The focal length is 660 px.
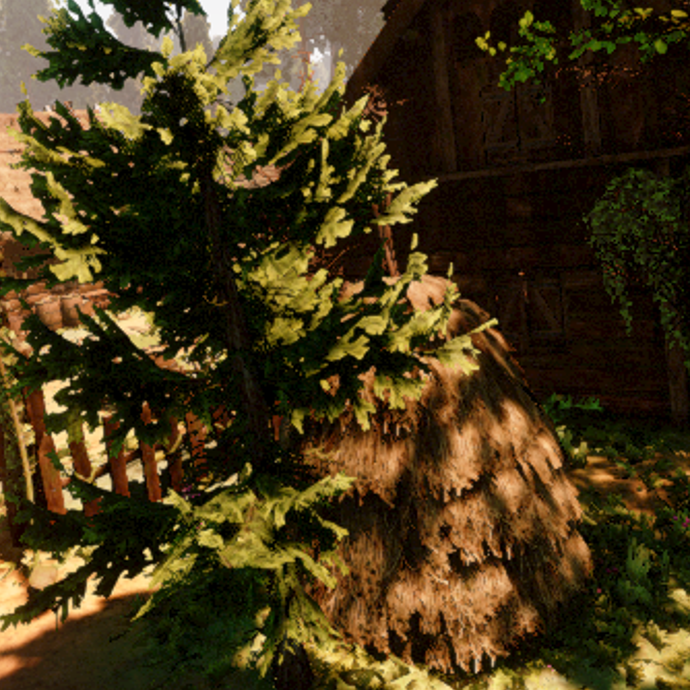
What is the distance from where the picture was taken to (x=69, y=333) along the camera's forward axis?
2100 centimetres

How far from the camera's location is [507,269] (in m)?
9.97

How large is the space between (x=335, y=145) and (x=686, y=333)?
6.75 metres

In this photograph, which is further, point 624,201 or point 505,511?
point 624,201

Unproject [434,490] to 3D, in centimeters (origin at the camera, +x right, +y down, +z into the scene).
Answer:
(76, 118, 599)

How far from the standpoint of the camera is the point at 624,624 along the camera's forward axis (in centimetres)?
647

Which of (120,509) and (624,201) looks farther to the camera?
(624,201)

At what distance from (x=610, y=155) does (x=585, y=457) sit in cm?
395

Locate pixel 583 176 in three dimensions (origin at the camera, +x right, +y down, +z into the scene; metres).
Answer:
(3.33, -2.41, 9.09)

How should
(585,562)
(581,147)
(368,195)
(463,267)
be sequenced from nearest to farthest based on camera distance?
(368,195) < (585,562) < (581,147) < (463,267)

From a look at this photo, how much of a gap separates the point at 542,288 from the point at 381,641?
226 inches

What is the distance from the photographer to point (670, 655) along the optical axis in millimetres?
6098

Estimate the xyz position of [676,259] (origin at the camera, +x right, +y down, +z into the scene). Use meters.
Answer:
(4.38, -1.21, 8.85)

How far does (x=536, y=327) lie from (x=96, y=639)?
7005mm

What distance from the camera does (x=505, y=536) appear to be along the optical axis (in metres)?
6.15

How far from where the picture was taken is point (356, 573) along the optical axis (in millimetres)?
6252

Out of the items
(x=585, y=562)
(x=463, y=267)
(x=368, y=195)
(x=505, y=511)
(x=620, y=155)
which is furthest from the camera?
(x=463, y=267)

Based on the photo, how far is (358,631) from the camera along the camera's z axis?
6.19 meters

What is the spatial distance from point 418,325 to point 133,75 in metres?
2.60

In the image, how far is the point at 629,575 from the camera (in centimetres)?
682

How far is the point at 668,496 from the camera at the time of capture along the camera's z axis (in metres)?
7.86

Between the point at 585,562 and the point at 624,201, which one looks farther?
the point at 624,201

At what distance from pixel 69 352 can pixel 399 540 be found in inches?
128
